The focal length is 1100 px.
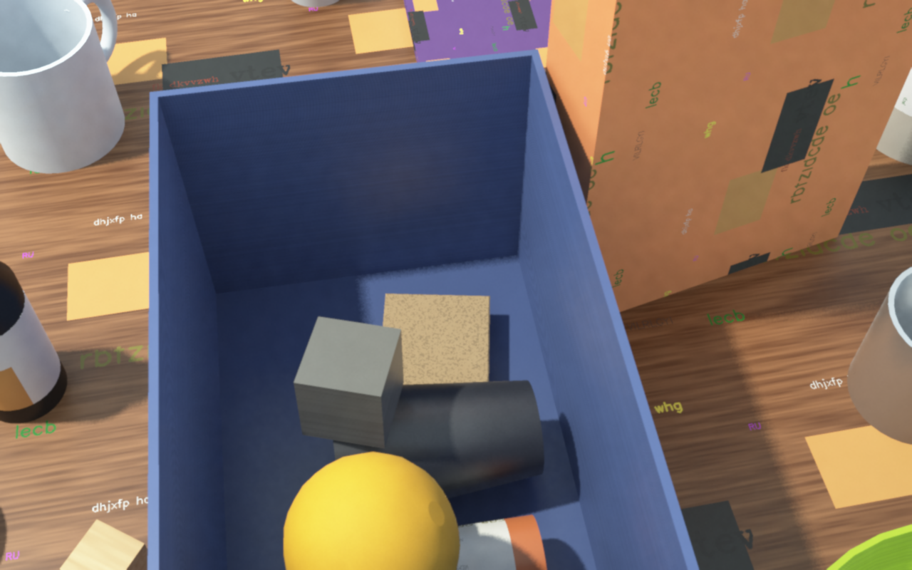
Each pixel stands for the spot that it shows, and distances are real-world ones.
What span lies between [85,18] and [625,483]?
0.478 m

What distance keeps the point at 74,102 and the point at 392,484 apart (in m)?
0.400

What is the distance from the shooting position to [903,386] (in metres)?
0.595

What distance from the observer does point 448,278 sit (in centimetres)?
69.4

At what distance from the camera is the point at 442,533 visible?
45.3cm

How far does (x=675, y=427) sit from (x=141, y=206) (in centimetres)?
37.6

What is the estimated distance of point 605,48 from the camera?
0.498m

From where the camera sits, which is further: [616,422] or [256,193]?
[256,193]

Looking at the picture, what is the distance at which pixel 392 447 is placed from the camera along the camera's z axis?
549mm

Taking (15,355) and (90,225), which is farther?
(90,225)

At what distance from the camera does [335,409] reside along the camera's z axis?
20.57 inches

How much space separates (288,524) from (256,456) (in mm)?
169

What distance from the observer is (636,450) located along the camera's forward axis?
1.504 ft

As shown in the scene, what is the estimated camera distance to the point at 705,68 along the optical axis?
0.532 m

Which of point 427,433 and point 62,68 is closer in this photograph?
point 427,433

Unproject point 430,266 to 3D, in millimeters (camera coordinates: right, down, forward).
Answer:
(-16, -12, 700)

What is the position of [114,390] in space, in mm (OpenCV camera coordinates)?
(-201, 62, 648)
